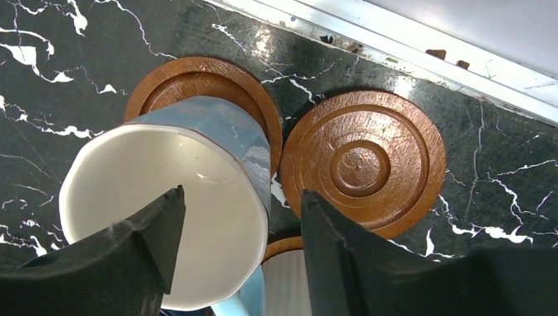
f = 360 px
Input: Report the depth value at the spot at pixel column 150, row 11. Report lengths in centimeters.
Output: 22.5 centimeters
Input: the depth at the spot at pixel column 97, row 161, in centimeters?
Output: 13.5 centimeters
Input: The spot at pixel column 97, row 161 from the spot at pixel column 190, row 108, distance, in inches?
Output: 1.9 inches
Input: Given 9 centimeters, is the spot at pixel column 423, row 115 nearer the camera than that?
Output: no
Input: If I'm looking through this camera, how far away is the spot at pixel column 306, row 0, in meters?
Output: 0.254 meters
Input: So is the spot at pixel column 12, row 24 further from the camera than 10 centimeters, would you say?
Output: yes
